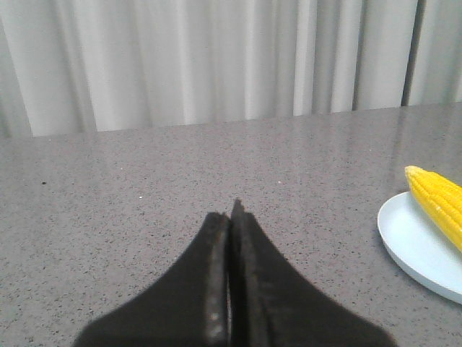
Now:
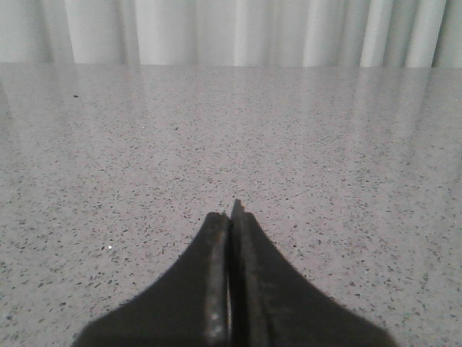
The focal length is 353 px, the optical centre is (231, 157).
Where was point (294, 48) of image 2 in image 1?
[236, 105]
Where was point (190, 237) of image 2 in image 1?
hidden
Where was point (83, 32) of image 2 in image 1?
[39, 107]
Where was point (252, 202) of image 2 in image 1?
hidden
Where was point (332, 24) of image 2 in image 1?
[266, 84]
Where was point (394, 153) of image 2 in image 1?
[318, 220]
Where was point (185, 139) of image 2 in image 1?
[151, 225]
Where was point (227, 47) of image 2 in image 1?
[177, 108]
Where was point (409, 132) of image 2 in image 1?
[331, 194]
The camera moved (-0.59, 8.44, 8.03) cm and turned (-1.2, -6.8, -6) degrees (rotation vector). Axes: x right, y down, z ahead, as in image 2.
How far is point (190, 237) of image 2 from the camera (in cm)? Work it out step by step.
Match in image 1: hidden, so can't triangulate
Depth by eye ~ 22.9 cm
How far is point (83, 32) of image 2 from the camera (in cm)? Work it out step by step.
Match in image 1: (39, 107)
Lens distortion: small
Corrected for the turn = (39, 107) rotated by (1.2, 6.8, 6) degrees = (96, 86)
Disparity in y = 86 - 32 = 54 px
Pixels from centre = 86 - 157 = -71 px
Depth = (focal length * move down - pixels from centre * move ahead) / disparity = (353 * 8.44 - (-71) * 8.03) / 54 = (2979.32 - (-570.13)) / 54 = 3549.45 / 54 = 65.7 cm
